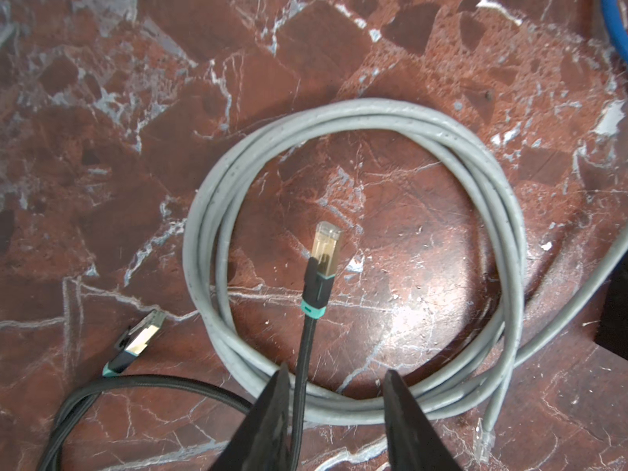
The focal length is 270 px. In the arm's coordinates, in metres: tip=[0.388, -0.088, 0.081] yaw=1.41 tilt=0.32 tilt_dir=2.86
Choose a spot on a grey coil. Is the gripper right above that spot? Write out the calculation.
Grey coil: at (491, 196)
Spot straight below the gripper: (329, 302)
Error right in the picture ≈ 0.090 m
Error up in the picture ≈ 0.062 m
Picture right, in the arm's axes = (cos(yaw), sin(yaw)) = (cos(1.41), sin(1.41)) = (0.160, 0.987)
Picture up, in the arm's axes = (-sin(yaw), cos(yaw)) = (-0.987, 0.160)
Move = error right · picture right + error up · picture up = 0.090 · (0.160, 0.987) + 0.062 · (-0.987, 0.160) = (-0.047, 0.099) m
Goal = tip + move = (0.388, -0.088) + (-0.047, 0.099) = (0.341, 0.011) m
Length of the move = √((-0.047)² + 0.099²) = 0.110 m
Lined up (within 0.02 m)? 0.110 ≥ 0.02, so no
